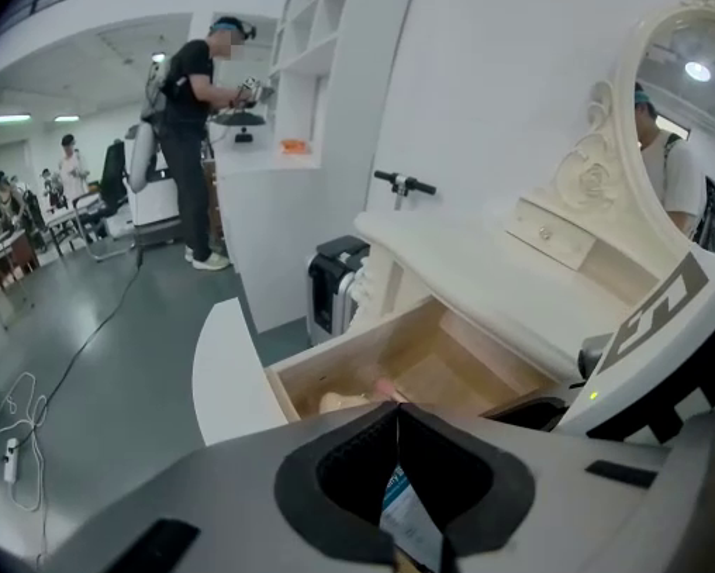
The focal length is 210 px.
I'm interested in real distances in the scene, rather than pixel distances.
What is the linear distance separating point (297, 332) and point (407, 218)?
88.3 centimetres

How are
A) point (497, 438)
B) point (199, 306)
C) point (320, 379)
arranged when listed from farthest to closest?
1. point (199, 306)
2. point (320, 379)
3. point (497, 438)

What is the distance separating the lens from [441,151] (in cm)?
59.5

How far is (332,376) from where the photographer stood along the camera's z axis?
0.707 ft

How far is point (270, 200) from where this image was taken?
2.438 feet

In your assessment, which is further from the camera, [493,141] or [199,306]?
[199,306]

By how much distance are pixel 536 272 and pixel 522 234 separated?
153 mm

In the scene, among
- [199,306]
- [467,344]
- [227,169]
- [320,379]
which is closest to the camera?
[320,379]

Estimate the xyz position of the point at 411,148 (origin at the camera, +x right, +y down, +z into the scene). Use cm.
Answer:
(18.1, -51.0, 68.8)

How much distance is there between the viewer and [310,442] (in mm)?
63

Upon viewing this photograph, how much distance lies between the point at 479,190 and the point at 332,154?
0.56 meters

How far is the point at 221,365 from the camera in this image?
0.447ft

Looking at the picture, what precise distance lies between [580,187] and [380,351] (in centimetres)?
53.8

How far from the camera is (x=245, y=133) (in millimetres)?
1581

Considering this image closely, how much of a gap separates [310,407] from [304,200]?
0.78 metres

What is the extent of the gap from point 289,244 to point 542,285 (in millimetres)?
864

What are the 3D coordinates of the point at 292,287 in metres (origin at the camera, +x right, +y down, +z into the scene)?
(-0.307, 0.005, 0.997)

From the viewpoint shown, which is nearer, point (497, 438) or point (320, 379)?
point (497, 438)

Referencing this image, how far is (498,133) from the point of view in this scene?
42.7cm

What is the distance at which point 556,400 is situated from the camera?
0.09 m

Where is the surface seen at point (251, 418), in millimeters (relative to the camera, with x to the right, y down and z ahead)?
(-66, 76, 110)

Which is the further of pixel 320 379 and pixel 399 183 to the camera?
pixel 399 183

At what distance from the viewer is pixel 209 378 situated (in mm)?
127
